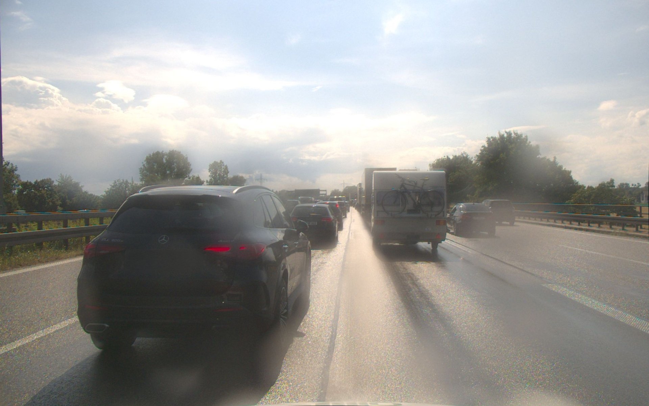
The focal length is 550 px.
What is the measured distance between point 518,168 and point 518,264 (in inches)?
2043

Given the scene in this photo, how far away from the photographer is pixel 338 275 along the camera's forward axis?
11.1 meters

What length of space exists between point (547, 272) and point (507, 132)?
182 ft

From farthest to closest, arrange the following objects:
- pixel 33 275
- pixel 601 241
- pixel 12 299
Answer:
pixel 601 241 > pixel 33 275 > pixel 12 299

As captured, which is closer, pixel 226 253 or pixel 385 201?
pixel 226 253

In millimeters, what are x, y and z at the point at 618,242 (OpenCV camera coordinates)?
(10637, 1488, 20101)

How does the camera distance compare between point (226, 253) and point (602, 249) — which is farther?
point (602, 249)

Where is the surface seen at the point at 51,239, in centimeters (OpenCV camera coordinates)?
(-762, 102, 1496)

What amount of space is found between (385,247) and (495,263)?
12.0ft

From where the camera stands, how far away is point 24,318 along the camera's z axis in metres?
7.06

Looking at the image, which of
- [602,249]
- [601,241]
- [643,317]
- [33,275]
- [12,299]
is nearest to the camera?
[643,317]

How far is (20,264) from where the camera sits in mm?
13058

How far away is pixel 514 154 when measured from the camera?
5973cm

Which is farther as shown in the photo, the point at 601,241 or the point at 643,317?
the point at 601,241

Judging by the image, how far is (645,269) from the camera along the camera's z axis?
1188 cm

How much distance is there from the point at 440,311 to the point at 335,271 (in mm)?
4605

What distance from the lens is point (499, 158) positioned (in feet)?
201

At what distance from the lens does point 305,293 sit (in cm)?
808

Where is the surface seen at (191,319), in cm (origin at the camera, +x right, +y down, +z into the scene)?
(-113, 93, 445)

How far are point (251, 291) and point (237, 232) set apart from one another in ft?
1.81

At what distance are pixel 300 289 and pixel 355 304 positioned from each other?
1.11 m

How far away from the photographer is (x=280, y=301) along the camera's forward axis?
496 centimetres

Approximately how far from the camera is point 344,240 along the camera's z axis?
2116cm
